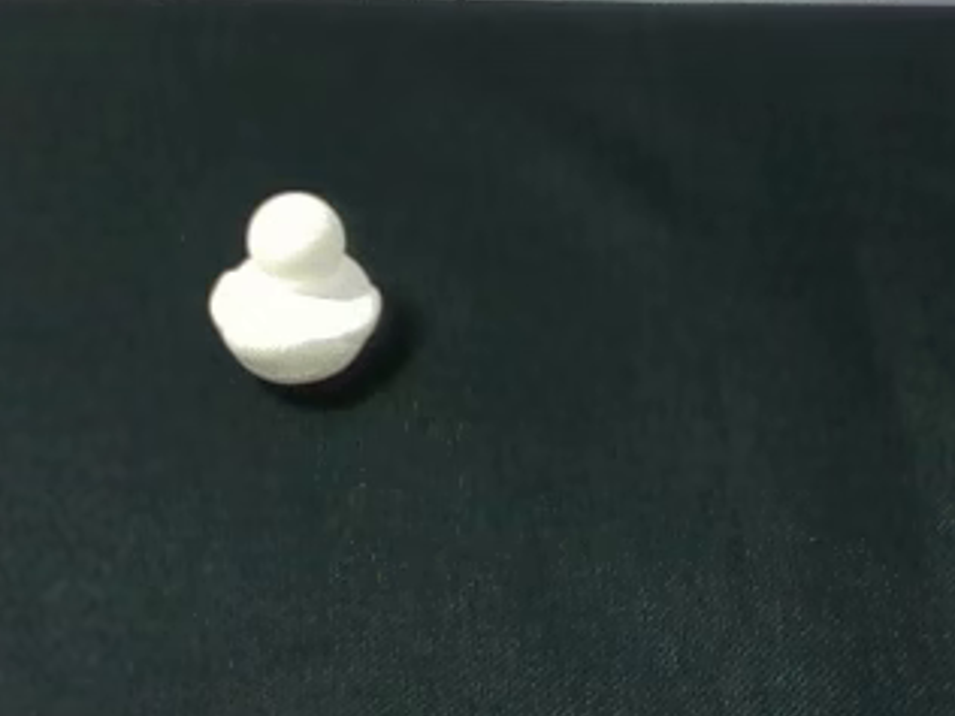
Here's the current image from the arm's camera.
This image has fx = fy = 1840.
How broad is the small cream-white glossy figurine @ 300,306?
41 mm
